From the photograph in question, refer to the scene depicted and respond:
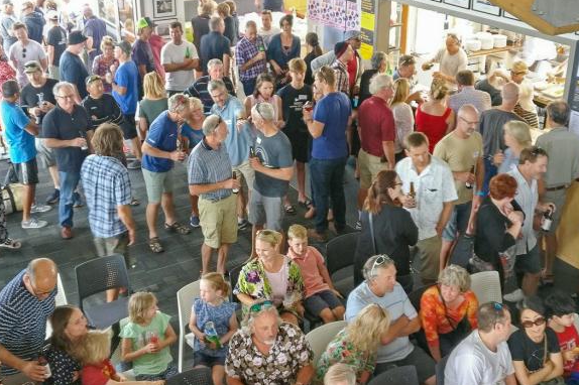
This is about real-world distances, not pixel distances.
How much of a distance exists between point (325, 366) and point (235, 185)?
2.19 meters

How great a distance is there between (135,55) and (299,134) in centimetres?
341

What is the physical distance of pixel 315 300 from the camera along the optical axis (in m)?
5.22

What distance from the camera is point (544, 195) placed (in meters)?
6.14

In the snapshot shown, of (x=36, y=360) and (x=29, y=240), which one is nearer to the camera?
(x=36, y=360)

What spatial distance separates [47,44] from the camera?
37.1 ft

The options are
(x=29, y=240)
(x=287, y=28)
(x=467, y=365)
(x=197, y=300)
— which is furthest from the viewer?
(x=287, y=28)

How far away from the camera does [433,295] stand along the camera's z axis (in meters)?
4.72

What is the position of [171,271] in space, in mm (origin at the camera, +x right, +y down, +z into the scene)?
(-1117, 755, 6802)

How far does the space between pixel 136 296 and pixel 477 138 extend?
336cm

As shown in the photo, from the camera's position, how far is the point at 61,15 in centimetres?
1455

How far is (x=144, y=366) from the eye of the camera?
181 inches

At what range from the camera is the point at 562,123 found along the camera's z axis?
20.2 feet

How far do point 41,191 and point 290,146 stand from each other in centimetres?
372

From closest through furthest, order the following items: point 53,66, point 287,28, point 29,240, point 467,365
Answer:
1. point 467,365
2. point 29,240
3. point 287,28
4. point 53,66

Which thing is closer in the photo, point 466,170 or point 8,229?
point 466,170

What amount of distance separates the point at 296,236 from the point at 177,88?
17.1ft

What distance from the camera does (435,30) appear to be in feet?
35.3

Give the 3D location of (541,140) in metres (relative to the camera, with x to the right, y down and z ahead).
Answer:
(2.23, -0.46, 6.13)

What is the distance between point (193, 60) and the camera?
31.9 ft

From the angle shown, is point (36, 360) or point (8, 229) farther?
point (8, 229)

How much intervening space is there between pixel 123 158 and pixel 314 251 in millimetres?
1899

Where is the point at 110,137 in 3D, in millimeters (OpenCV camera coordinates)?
(-1424, -439, 5699)
